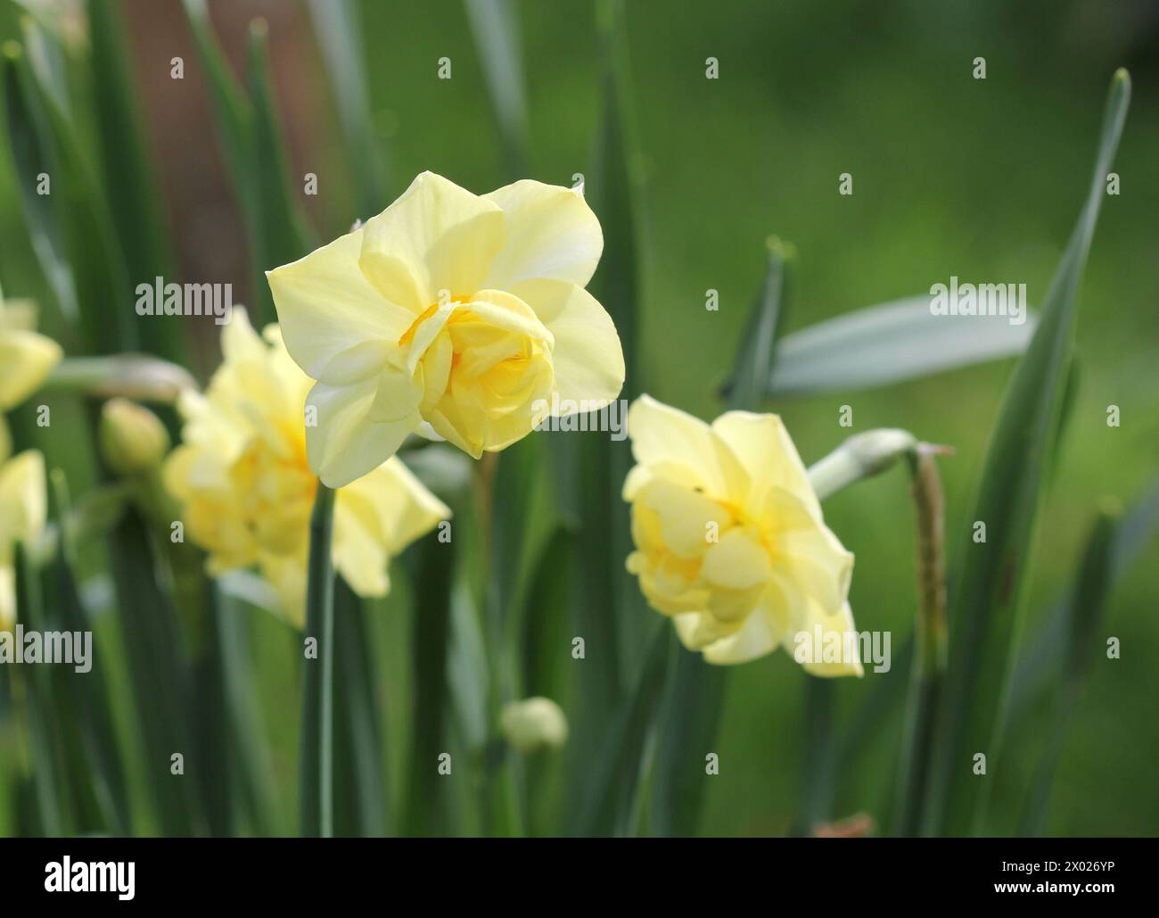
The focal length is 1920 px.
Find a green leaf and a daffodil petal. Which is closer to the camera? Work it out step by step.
Green leaf: at (1013, 523), depth ≈ 38.4 cm
Daffodil petal: at (332, 306), depth ≈ 31.7 cm
Depths: 31.7 < 38.4
Closer: daffodil petal
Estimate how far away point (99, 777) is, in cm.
43.8
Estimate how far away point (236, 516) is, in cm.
37.9
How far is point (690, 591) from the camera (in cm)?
35.0
